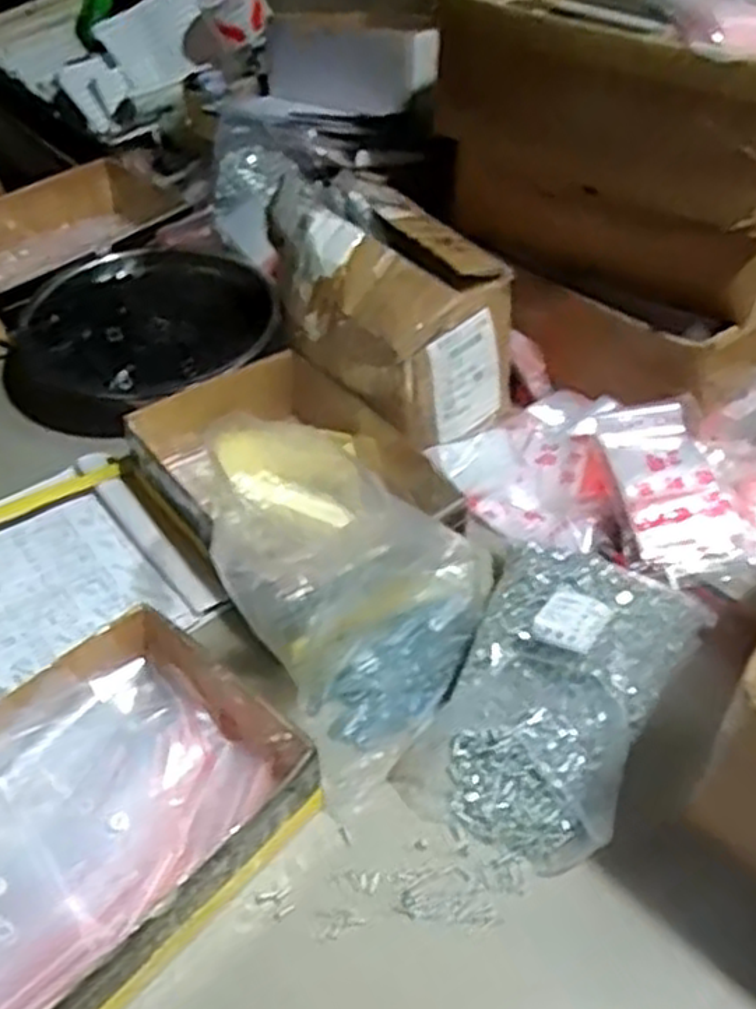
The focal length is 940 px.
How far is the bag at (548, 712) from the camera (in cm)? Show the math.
Endpoints: (621, 567), (482, 844)
Physical span ≈ 21.1 cm
Span in pixels = √((621 - 482)² + (844 - 567)²) = 310 px
Depth = focal length · physical span / span in pixels = 940 · 21.1 / 310 = 64.0 cm
